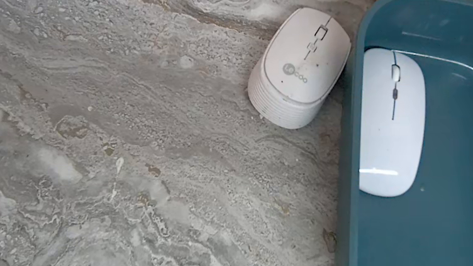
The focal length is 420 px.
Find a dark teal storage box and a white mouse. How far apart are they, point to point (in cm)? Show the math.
Dark teal storage box: pixel (459, 258), depth ≈ 31.9 cm
White mouse: pixel (392, 85), depth ≈ 31.1 cm
Gap in the image plane ≈ 13.2 cm
Depth gap = 31.9 - 31.1 = 0.8 cm
Total distance = sqrt(gap in the image plane^2 + depth gap^2) = sqrt(13.2^2 + 0.8^2) = 13.2 cm
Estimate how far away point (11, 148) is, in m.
0.28
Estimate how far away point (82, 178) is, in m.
0.29
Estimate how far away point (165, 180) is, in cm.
29.7
